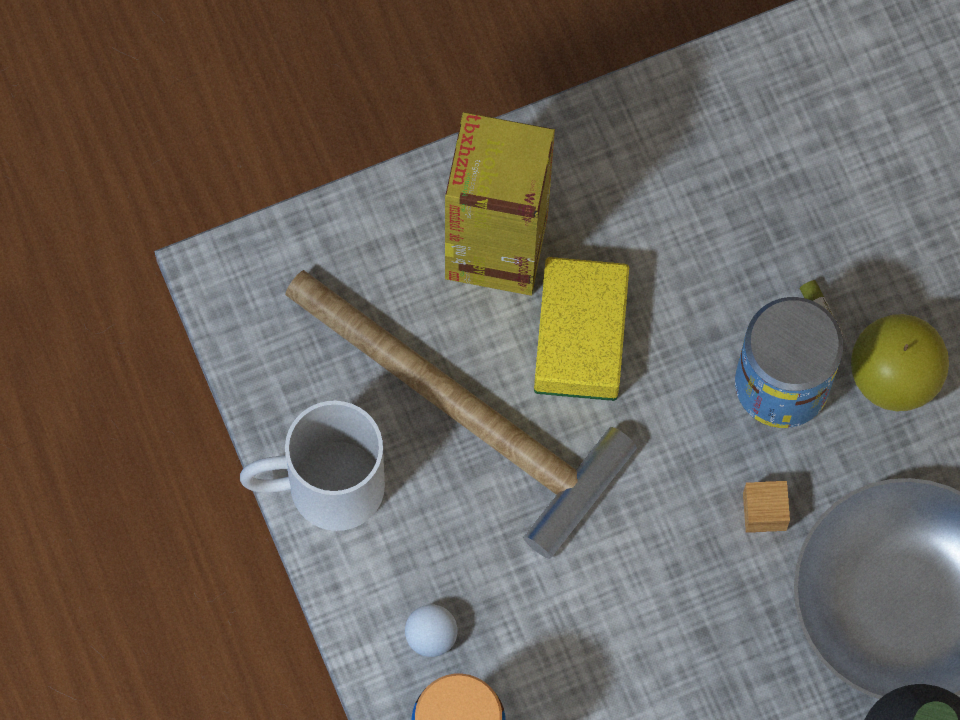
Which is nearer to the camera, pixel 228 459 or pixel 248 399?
pixel 248 399

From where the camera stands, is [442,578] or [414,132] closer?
[442,578]

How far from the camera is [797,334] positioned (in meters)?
2.867

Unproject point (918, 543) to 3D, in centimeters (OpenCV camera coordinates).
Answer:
(33.7, 14.1, 292.9)

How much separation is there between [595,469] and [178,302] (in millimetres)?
355

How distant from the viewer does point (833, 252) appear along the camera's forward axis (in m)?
3.003

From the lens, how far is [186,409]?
373.4cm

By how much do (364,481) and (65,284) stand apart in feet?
3.296

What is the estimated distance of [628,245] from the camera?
300.3 cm

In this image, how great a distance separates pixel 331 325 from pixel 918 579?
49.3 centimetres

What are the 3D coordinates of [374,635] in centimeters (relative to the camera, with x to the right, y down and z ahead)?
(-8.0, 21.0, 290.9)

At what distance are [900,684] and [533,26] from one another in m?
1.164

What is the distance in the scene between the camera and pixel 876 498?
2.914m

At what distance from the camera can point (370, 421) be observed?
9.343 feet

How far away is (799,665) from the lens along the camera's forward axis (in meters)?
2.905

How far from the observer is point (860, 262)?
300.0 centimetres
